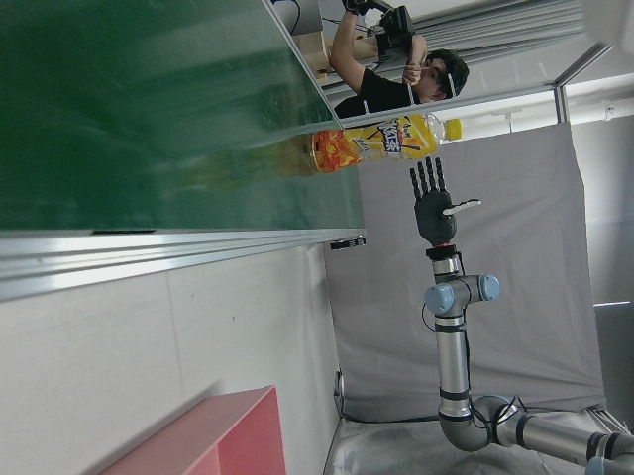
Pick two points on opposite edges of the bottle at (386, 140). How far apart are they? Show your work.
Actual size: about 5.7 cm
Edges: (384, 122), (389, 158)
Apparent size = sqrt((389 - 384)^2 + (158 - 122)^2) = 36 px
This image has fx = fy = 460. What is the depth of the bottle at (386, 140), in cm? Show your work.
Distance from the camera = focal length * actual size / apparent size = 460 * 5.7 / 36 = 72.8 cm
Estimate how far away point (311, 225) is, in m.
0.63
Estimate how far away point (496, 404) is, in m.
1.30
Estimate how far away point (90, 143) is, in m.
0.18
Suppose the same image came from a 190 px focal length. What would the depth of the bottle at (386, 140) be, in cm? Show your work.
Distance from the camera = focal length * actual size / apparent size = 190 * 5.7 / 36 = 30.1 cm
